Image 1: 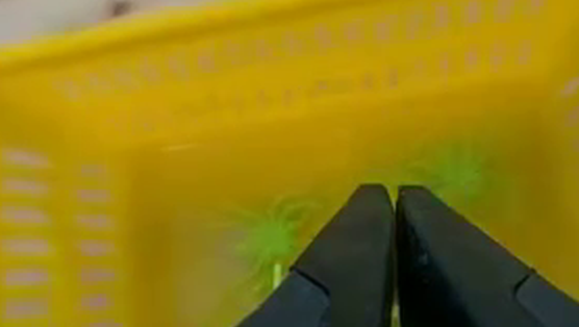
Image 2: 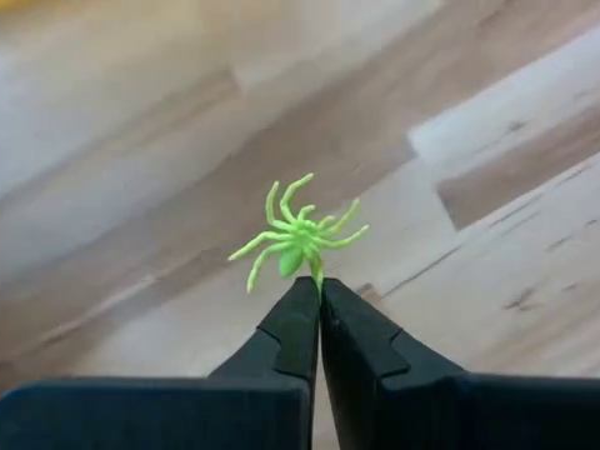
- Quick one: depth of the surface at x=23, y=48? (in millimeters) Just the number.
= 148
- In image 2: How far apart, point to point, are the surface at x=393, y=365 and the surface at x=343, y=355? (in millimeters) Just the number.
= 17
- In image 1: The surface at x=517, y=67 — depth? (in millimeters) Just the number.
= 171
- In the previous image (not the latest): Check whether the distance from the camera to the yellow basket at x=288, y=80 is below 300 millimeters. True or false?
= True.
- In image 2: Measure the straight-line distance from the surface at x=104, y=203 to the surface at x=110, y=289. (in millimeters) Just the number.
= 34
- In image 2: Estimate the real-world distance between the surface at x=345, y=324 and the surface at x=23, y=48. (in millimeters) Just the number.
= 159
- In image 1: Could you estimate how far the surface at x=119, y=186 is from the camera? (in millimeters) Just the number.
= 197
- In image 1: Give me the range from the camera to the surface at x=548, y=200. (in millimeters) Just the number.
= 173
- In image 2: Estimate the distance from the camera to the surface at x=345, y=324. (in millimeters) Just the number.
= 77
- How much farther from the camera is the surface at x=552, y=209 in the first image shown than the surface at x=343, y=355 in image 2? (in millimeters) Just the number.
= 95
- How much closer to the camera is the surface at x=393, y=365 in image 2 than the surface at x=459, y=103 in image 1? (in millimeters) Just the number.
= 117
